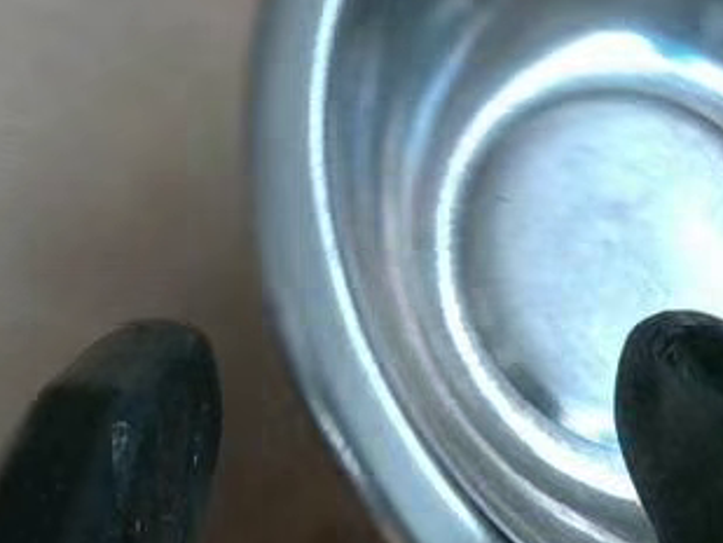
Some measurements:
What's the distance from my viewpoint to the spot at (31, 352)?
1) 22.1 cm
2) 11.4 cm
2) 11.4 cm
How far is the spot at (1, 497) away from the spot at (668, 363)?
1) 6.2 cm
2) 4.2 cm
1) 6.2 cm
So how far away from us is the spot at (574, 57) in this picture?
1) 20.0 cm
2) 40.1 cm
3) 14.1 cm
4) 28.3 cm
3) 14.1 cm
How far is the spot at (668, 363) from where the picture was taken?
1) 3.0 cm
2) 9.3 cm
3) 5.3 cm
2) 9.3 cm
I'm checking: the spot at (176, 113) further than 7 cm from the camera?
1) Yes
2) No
1) Yes
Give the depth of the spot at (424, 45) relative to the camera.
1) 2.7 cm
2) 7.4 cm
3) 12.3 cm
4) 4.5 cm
3) 12.3 cm
